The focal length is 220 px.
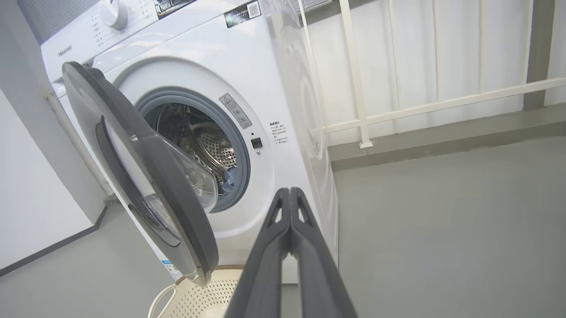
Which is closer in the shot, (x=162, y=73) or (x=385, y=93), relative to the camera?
(x=162, y=73)

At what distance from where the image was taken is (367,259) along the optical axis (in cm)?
63.9

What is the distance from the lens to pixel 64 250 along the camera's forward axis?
4.230 ft

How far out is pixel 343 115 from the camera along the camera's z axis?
1.162 m

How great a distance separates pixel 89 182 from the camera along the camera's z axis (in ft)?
5.200

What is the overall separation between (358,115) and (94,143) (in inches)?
41.83

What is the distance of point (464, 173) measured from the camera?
2.889 feet

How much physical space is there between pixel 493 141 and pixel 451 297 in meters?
0.874

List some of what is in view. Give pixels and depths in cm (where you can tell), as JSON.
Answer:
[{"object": "pale wall", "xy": [35, 199]}, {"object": "white railing", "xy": [358, 88], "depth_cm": 106.9}]

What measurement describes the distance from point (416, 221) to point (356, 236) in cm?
20.3

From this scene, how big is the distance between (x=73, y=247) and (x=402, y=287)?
5.854 ft

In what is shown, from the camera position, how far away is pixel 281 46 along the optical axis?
1.396 ft

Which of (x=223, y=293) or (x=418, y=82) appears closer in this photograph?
(x=223, y=293)

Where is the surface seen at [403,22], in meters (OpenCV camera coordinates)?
(0.535, -0.609, 0.948)

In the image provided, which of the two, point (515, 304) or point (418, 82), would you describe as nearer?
point (515, 304)

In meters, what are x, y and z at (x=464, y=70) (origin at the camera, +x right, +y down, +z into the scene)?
(0.840, -0.410, 0.976)

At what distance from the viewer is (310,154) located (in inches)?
20.14

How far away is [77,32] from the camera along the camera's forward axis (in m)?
0.458
